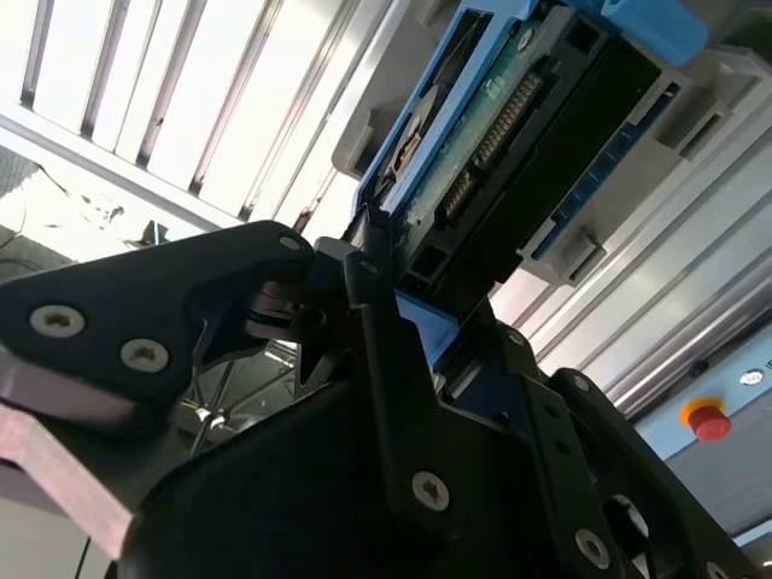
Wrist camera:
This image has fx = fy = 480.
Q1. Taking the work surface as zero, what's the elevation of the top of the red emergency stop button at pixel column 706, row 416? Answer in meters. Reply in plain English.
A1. Its top is 0.056m up.

